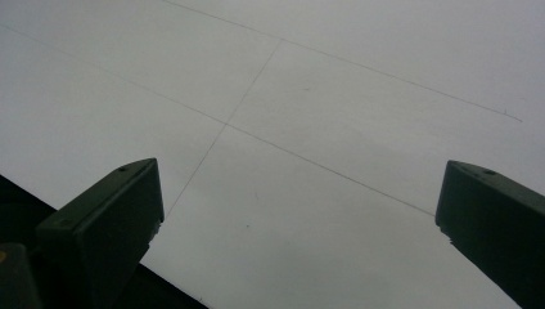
Q: From where the camera stands, is point (336, 137) or point (260, 296) closer?
A: point (260, 296)
Q: Pick the farther one: point (278, 228) or point (94, 210).
A: point (278, 228)
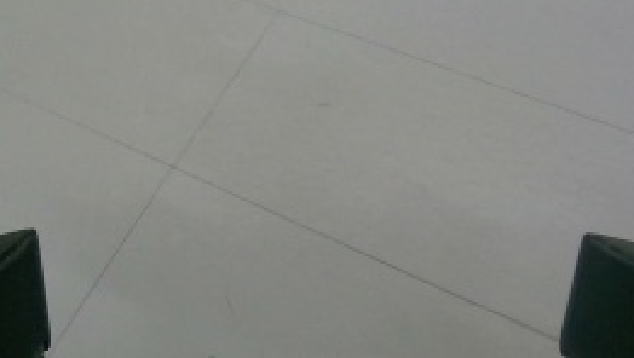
Q: From where the camera stands, is point (165, 201) or point (352, 61) closer?
A: point (165, 201)
Q: Pick the farther one: point (540, 95) or point (194, 349).
A: point (540, 95)
